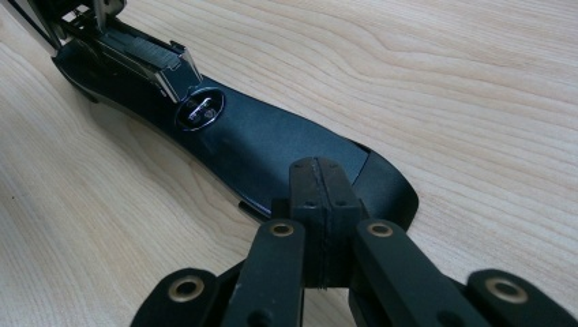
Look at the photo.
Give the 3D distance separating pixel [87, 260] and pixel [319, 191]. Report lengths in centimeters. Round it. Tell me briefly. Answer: 12 centimetres or so.
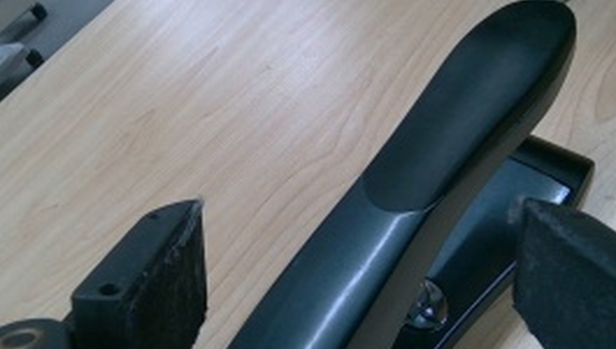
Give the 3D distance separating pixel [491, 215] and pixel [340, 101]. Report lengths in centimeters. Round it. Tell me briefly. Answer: 13 centimetres or so.
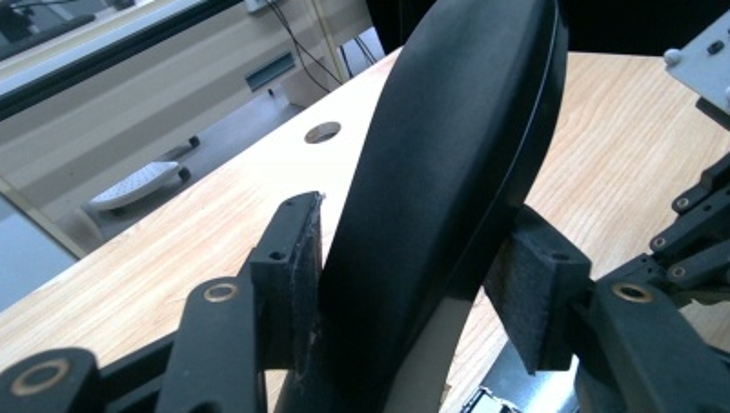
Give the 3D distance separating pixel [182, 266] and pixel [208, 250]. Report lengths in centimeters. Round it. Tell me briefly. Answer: 3 centimetres or so.
